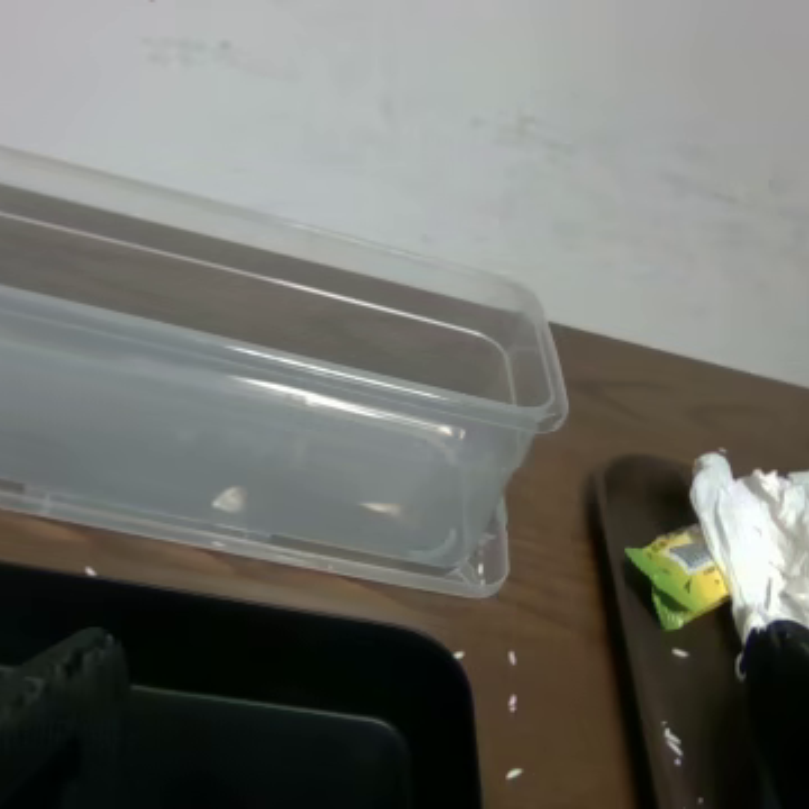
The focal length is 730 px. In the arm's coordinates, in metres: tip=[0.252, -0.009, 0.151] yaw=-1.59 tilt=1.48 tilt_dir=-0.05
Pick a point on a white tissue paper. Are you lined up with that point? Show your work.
White tissue paper: pixel (778, 549)
Spot straight below the gripper: below the picture
Offset right in the picture ≈ 0.212 m
Offset up in the picture ≈ 0.204 m
Picture right, in the arm's axes = (cos(yaw), sin(yaw)) = (cos(-1.59), sin(-1.59)) = (-0.019, -1.000)
Picture up, in the arm's axes = (-sin(yaw), cos(yaw)) = (1.000, -0.019)
Move = offset right × picture right + offset up × picture up = 0.212 × (-0.019, -1.000) + 0.204 × (1.000, -0.019) = (0.200, -0.216) m
Target = tip + move = (0.252, -0.009) + (0.200, -0.216) = (0.452, -0.225) m
Length of the move = √(0.200² + (-0.216)²) = 0.294 m
Lined up (within 0.02 m)? 0.294 ≥ 0.02, so no
